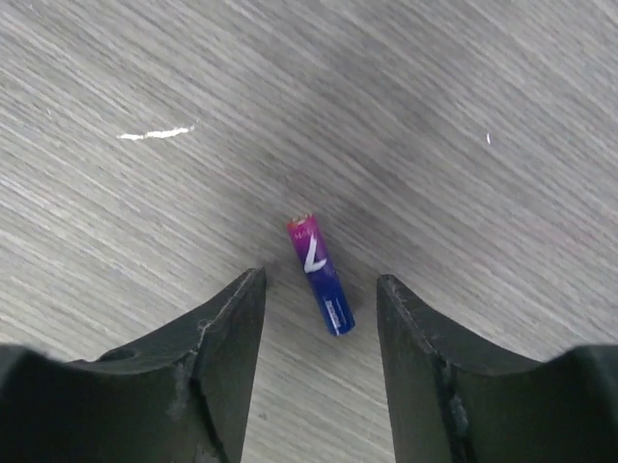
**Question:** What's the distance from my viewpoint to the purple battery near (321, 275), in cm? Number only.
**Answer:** 14

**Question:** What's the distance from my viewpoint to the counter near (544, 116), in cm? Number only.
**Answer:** 14

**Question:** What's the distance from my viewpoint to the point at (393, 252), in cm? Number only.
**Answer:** 15

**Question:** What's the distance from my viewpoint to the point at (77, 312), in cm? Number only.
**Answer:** 16

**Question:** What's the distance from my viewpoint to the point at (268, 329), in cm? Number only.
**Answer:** 16

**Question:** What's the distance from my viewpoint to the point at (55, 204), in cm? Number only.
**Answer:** 15

